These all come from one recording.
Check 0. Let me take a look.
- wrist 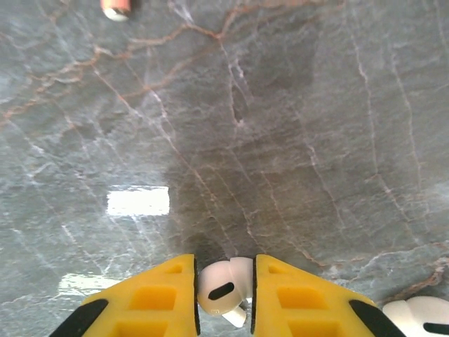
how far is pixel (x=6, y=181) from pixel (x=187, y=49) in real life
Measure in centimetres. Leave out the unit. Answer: 7.6
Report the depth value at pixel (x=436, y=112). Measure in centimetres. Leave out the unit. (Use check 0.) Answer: 7.1
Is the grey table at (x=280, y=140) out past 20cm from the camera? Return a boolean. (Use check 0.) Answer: false
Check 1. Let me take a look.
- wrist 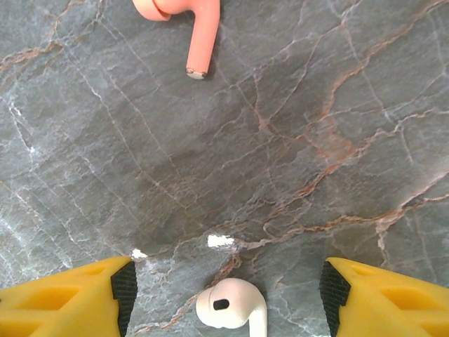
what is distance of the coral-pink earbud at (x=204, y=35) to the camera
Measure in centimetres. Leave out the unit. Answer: 7.3
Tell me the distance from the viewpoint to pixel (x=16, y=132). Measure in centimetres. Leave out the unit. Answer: 9.7
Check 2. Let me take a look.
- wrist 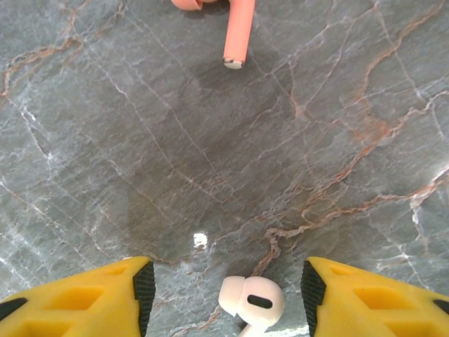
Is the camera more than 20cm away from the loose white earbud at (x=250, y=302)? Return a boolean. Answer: false
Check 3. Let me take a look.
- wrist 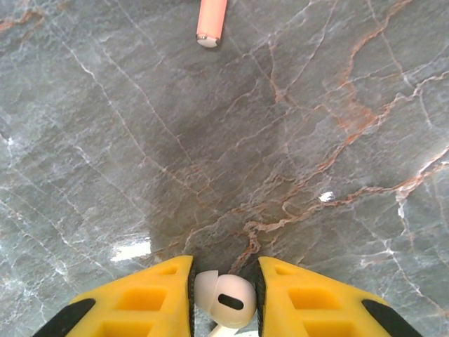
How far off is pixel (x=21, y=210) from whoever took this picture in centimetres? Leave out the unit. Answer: 9.0
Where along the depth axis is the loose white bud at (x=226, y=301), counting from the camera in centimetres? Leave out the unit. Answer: 8.3
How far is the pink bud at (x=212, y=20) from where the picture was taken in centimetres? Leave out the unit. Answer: 6.7
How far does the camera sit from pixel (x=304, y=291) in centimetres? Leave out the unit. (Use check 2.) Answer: 9.0
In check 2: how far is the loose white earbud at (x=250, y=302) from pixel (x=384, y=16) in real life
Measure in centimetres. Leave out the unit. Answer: 9.4
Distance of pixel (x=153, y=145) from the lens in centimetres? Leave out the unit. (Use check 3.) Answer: 8.3
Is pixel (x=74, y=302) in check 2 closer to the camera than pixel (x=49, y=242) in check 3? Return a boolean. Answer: true
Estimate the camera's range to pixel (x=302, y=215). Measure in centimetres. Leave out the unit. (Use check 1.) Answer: 8.8
